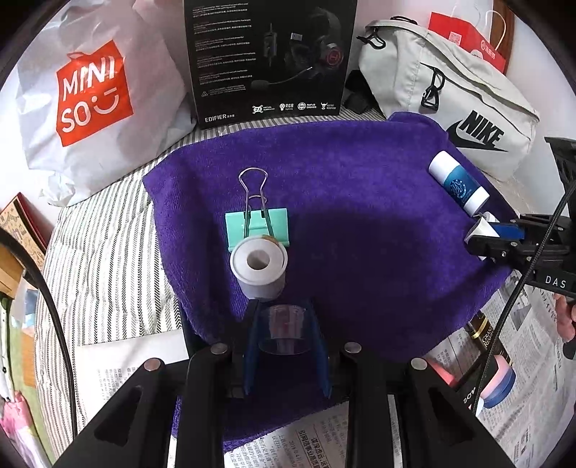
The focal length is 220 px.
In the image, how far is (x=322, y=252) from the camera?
150 mm

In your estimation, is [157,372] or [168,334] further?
[168,334]

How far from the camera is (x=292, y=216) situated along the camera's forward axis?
0.546 ft

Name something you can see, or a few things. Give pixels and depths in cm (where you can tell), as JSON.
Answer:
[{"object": "blue-and-white bottle", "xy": [458, 189], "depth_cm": 17.5}, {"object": "purple towel", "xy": [359, 216], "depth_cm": 16.9}, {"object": "mint binder clip", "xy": [277, 223], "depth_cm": 14.5}, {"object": "grey Nike bag", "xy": [449, 97]}, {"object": "white tape roll", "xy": [259, 268], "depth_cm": 11.7}, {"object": "black headset box", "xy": [270, 61], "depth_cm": 19.6}]

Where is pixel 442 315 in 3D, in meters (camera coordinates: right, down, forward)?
(0.114, 0.047, 0.124)

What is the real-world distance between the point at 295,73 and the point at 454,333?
1.072ft

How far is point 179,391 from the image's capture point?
62 millimetres

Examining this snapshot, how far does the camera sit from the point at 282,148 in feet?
0.627

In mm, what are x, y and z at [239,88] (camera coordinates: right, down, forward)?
(-56, -202, 218)

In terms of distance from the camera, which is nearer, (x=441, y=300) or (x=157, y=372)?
(x=157, y=372)

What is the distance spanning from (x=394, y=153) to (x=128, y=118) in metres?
0.291

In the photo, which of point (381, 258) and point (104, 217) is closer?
point (381, 258)

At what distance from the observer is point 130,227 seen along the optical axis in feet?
0.547

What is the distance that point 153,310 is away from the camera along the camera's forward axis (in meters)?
0.130

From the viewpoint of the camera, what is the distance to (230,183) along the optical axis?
7.05 inches

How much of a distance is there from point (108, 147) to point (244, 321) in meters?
0.217

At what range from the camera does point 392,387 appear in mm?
61
